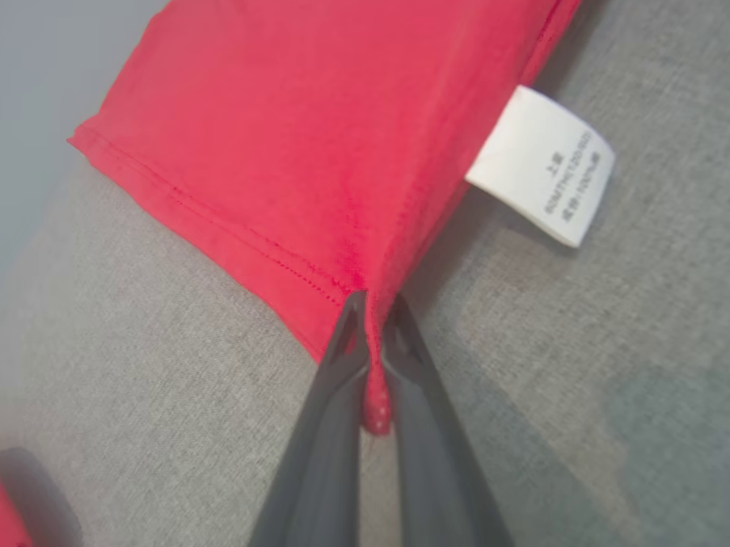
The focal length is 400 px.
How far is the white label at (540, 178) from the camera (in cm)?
9.6
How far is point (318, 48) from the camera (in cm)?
16.6
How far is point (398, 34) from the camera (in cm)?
14.6
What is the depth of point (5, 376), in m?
0.218
